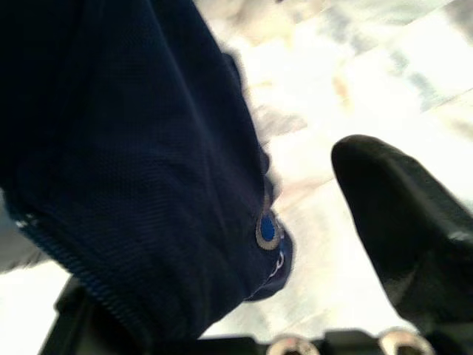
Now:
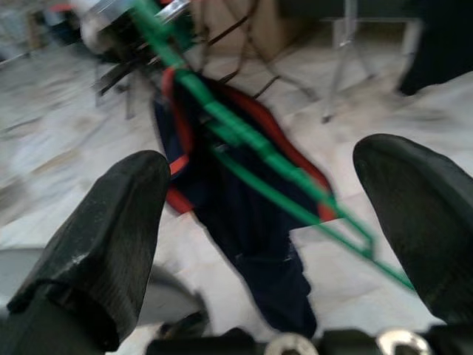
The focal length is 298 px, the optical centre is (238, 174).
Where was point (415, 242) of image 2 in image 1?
on the gripper
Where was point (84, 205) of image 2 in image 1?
on the gripper
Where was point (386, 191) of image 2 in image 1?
on the gripper
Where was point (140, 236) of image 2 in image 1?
on the gripper
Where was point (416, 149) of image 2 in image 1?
on the gripper
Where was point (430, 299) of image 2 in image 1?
on the gripper
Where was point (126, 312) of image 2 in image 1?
on the gripper
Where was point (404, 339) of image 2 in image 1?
on the gripper
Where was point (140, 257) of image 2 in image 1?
on the gripper
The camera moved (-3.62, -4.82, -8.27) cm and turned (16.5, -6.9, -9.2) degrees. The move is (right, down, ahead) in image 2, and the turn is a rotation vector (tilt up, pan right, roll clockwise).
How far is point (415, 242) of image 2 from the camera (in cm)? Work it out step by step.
In image 1: it moves with the camera, so can't triangulate
Depth by eye ≈ 7.3 cm
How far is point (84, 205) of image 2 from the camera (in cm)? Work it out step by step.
In image 1: it moves with the camera, so can't triangulate
Depth by eye ≈ 6.6 cm
